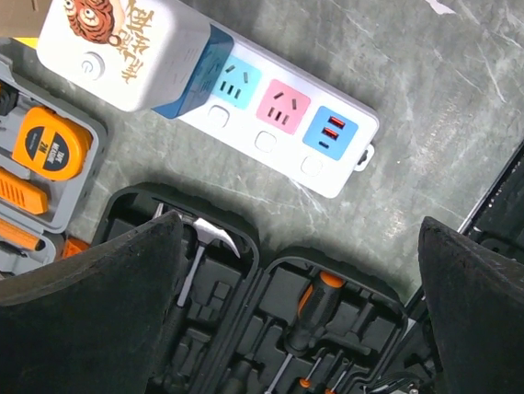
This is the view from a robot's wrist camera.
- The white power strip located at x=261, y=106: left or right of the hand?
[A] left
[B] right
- A
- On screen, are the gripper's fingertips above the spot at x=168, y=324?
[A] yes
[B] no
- A
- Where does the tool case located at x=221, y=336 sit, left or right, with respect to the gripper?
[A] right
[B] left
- B
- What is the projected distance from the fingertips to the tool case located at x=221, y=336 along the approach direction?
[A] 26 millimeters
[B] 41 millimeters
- B
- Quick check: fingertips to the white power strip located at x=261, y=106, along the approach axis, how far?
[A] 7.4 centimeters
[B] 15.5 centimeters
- B
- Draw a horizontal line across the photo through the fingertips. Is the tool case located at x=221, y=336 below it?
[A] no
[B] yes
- B
